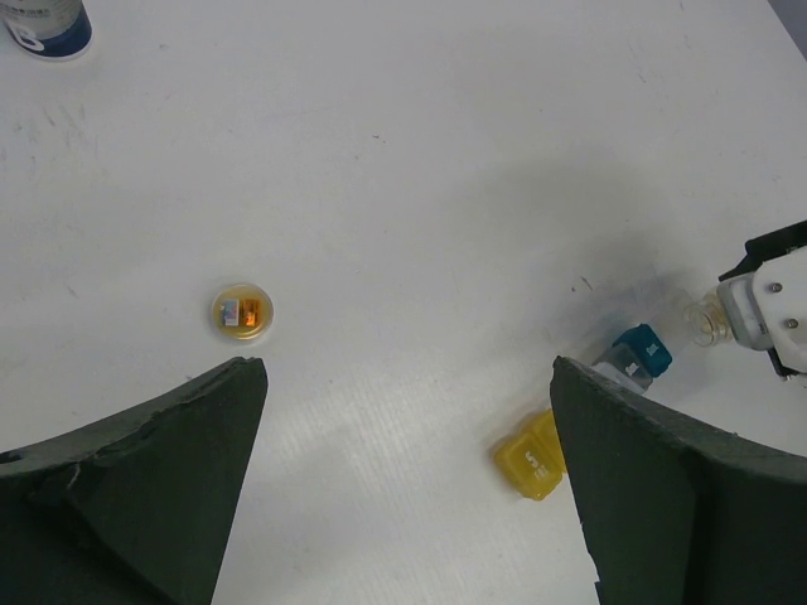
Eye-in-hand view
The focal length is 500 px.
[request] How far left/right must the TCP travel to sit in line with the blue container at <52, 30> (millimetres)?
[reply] To be in line with the blue container at <52, 30>, the fingertips should slide 238 millimetres left.
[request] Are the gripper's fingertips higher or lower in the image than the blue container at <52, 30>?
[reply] The gripper's fingertips are lower in the image.
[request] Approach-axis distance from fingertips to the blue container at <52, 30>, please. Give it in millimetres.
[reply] The along-axis distance from the fingertips to the blue container at <52, 30> works out to 266 millimetres.
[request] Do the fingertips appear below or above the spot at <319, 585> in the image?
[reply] In the image, the fingertips are above the spot at <319, 585>.
